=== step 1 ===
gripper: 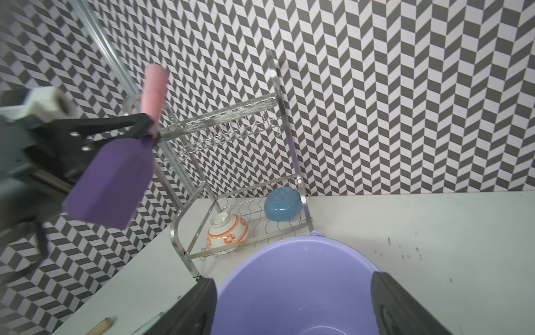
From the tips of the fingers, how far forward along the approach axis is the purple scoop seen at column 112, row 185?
90mm in the pointing direction.

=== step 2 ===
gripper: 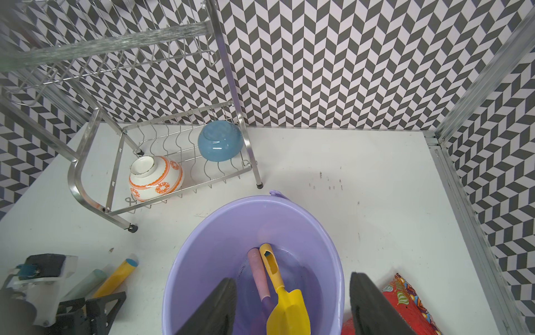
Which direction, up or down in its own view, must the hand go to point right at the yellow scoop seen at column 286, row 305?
Looks like down.

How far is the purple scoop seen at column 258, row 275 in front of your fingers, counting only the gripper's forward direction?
About 162mm, forward only.

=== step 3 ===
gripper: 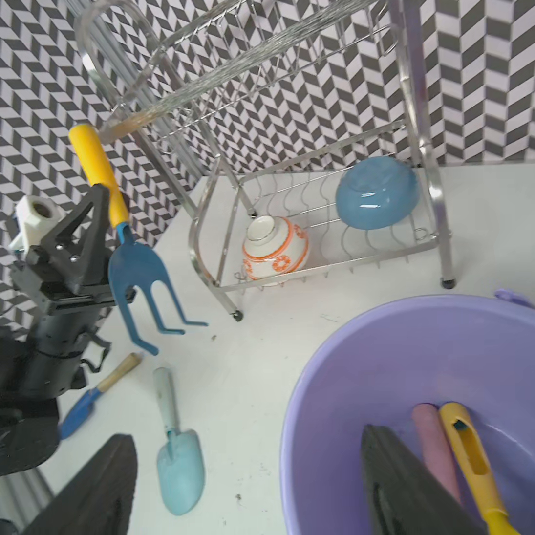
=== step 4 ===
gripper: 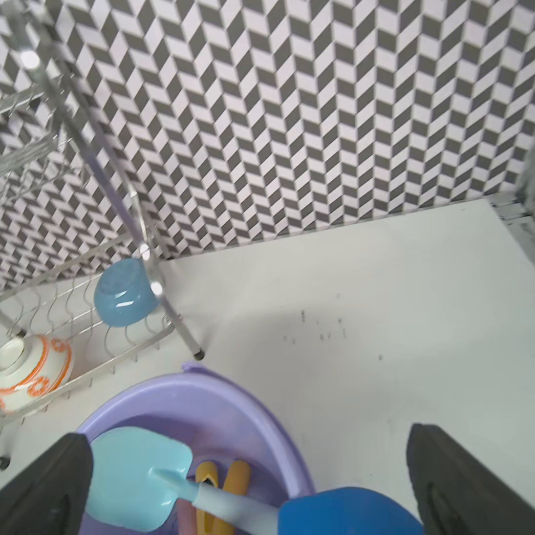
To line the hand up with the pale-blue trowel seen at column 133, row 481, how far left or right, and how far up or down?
85mm left and 203mm down should do it.

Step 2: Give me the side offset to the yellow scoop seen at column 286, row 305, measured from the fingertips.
Around 3mm right.

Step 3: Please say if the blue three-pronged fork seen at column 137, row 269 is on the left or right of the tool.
Left, as far as I can tell.

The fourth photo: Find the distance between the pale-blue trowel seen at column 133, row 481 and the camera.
285mm or so.

